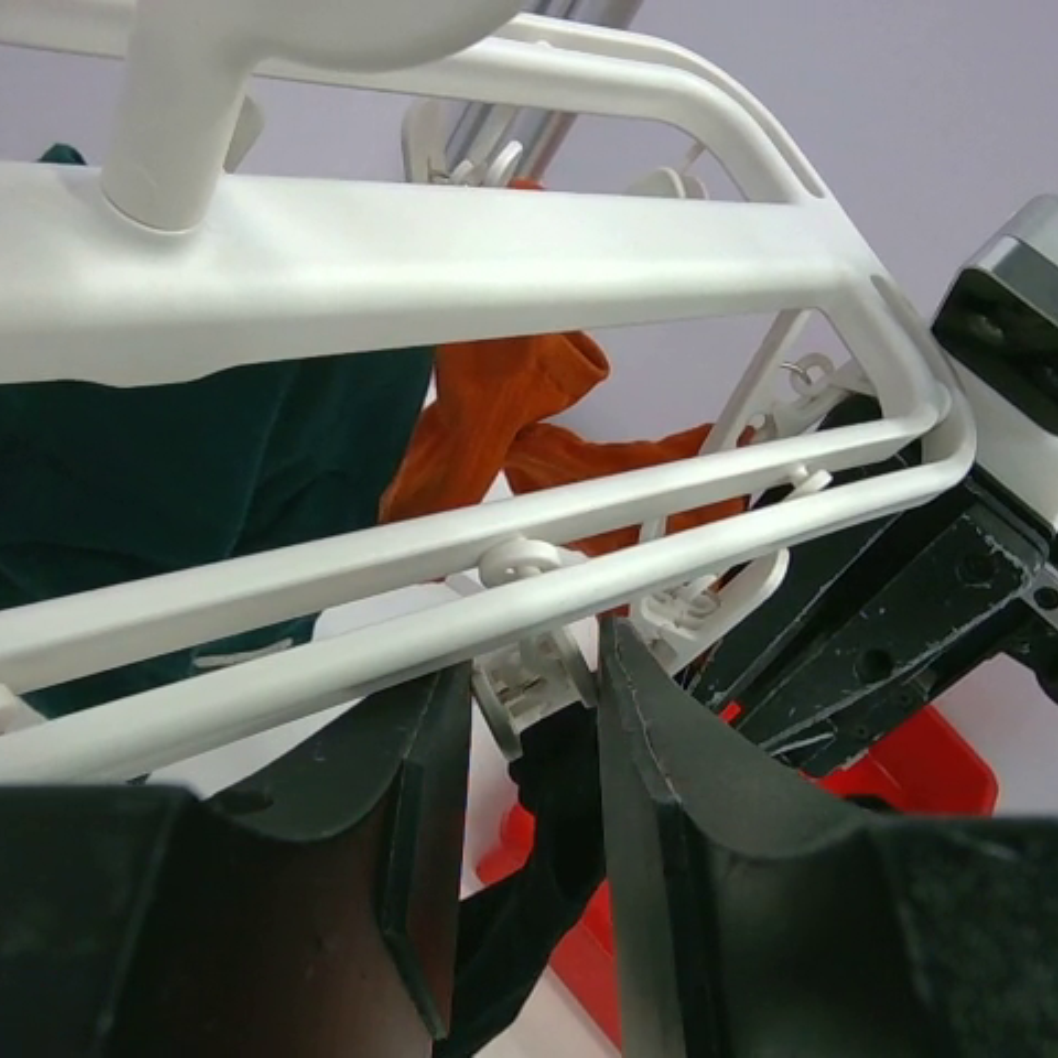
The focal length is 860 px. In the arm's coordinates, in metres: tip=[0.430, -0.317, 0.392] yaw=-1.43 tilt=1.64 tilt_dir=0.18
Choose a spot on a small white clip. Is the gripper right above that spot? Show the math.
Small white clip: pixel (527, 682)
Where the gripper would land: (532, 641)
Gap right in the image ≈ 0.003 m
Gap up in the image ≈ -0.005 m
Image right, in the arm's axes = (cos(yaw), sin(yaw)) = (cos(-1.43), sin(-1.43)) = (0.140, -0.990)
Image up, in the arm's axes = (-sin(yaw), cos(yaw)) = (0.990, 0.140)
Move = gap right × image right + gap up × image up = 0.003 × (0.140, -0.990) + (-0.005) × (0.990, 0.140) = (-0.005, -0.004) m
New position = tip + move = (0.430, -0.317) + (-0.005, -0.004) = (0.425, -0.321) m
Distance to move = √((-0.005)² + (-0.004)²) = 0.006 m
Lined up (within 0.02 m)? 0.006 < 0.02, so yes
